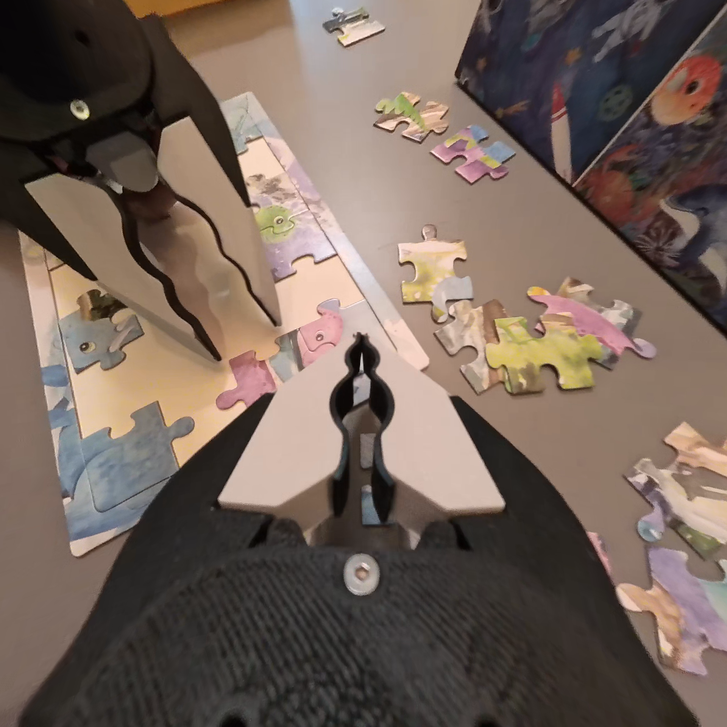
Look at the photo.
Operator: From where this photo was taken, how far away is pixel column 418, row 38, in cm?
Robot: 29.1 centimetres
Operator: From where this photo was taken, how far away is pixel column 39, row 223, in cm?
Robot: 12.7 centimetres
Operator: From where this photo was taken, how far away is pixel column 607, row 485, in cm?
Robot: 15.4 centimetres
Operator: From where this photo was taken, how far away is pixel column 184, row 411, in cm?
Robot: 18.0 centimetres
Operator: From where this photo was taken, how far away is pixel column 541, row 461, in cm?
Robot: 16.0 centimetres
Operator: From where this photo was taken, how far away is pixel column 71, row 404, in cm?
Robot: 18.5 centimetres
